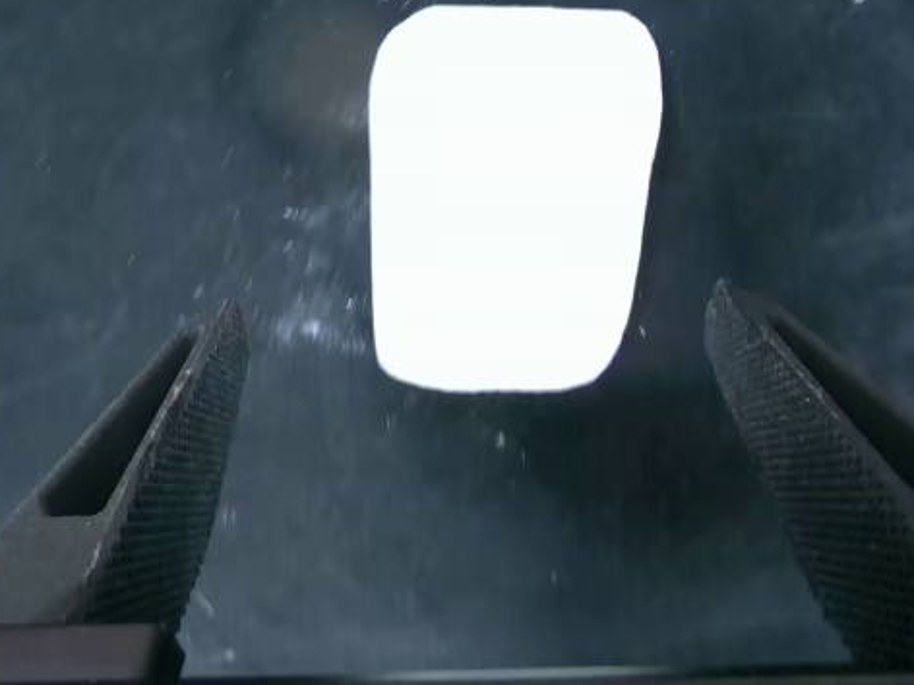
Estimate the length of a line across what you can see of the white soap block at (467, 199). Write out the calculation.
Physical span ~ 5.9 cm
Edges: (372, 199), (645, 199)
Span in pixels = 645 - 372 = 273 px
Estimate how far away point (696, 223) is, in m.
0.15
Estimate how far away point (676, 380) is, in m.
0.17
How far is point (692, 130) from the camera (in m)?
0.15
